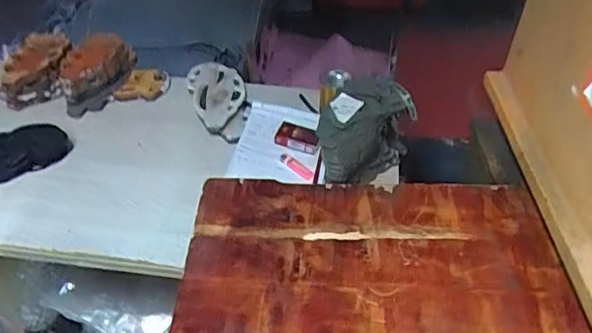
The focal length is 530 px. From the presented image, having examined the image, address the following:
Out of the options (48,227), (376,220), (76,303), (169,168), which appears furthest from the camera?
(76,303)

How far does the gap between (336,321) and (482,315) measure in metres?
0.183

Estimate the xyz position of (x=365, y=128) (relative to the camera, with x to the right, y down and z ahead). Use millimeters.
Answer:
(130, -71, 983)

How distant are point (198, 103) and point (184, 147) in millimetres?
123

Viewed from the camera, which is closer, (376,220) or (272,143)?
(376,220)

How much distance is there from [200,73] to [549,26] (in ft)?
2.582

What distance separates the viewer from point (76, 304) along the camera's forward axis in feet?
3.950

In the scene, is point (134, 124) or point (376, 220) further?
point (134, 124)

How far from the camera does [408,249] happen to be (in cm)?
73.7

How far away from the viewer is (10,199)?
1.025m

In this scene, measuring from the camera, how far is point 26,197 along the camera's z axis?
3.362 ft

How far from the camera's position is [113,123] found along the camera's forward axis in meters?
1.217

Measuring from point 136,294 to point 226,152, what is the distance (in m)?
0.401

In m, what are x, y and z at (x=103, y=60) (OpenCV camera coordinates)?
(-0.439, -0.241, 1.203)

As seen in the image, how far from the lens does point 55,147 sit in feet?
3.591

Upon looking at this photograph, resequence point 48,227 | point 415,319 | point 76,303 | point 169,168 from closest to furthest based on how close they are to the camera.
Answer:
point 415,319 < point 48,227 < point 169,168 < point 76,303

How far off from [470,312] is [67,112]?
976 mm

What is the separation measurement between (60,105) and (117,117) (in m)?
0.128

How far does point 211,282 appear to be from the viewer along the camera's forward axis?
70.1 centimetres

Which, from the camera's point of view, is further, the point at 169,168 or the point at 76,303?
the point at 76,303

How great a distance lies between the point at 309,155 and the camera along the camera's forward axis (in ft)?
3.607

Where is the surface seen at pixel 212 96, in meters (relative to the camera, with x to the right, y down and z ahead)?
(-0.191, -0.160, 1.211)

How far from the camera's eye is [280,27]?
2.628 metres
